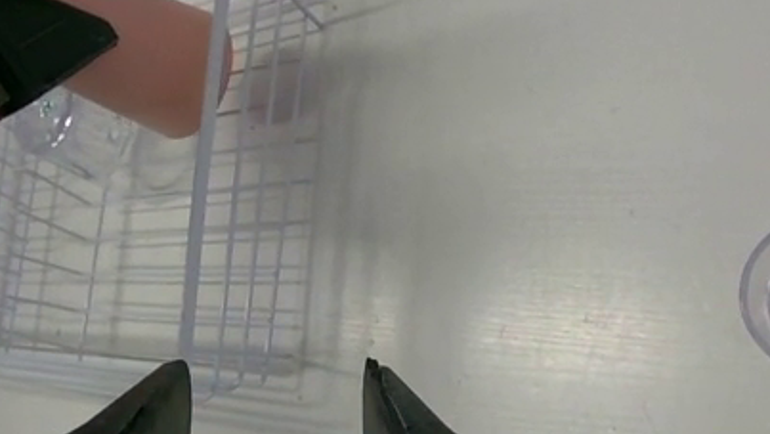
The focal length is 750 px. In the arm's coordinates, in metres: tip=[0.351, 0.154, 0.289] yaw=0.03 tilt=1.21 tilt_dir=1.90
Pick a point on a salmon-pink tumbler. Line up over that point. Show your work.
Salmon-pink tumbler: pixel (146, 81)
Spot straight below the gripper: (651, 427)
Gap right in the picture ≈ -0.231 m
Gap up in the picture ≈ 0.205 m
Picture right, in the arm's axes = (cos(yaw), sin(yaw)) = (cos(0.03), sin(0.03)) = (1.000, 0.030)
Picture up, in the arm's axes = (-sin(yaw), cos(yaw)) = (-0.030, 1.000)
Move = gap right · picture right + gap up · picture up = -0.231 · (1.000, 0.030) + 0.205 · (-0.030, 1.000) = (-0.237, 0.198) m
New position = tip + move = (0.351, 0.154) + (-0.237, 0.198) = (0.114, 0.352) m
Length of the move = √((-0.237)² + 0.198²) = 0.309 m
Lined up to begin with (within 0.02 m)? 0.309 ≥ 0.02, so no
